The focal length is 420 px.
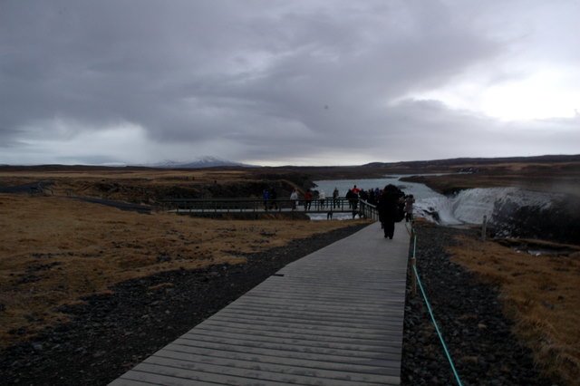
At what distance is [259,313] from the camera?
6934mm

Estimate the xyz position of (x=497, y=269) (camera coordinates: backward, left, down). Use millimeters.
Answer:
(-13242, -6539, 2408)

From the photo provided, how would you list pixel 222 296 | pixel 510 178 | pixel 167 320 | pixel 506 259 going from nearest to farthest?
pixel 167 320, pixel 222 296, pixel 506 259, pixel 510 178

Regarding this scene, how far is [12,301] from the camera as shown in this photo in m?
8.66

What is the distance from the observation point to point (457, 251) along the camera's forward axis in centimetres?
1667

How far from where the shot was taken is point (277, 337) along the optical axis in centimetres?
587

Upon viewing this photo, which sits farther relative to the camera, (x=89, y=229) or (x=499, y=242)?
(x=499, y=242)

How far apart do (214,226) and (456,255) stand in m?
13.6

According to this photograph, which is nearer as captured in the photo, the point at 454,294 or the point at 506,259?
the point at 454,294

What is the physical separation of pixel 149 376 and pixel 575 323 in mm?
7872

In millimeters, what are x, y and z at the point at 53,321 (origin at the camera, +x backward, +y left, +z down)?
(-7684, 4323, 2339)

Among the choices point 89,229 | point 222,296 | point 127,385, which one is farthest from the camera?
point 89,229

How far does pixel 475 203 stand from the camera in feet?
176

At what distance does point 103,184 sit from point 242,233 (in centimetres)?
3193

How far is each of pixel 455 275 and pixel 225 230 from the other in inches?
525

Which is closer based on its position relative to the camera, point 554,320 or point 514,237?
point 554,320

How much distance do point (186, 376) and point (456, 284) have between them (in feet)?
26.8

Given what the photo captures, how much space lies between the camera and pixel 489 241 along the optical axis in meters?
25.5

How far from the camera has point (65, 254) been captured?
13.6 m

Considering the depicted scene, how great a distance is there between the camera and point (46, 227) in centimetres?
1866

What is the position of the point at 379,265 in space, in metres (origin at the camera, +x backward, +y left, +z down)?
(-10.73, -2.27, 1.83)

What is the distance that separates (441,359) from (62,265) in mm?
10547

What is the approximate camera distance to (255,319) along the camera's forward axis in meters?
6.62
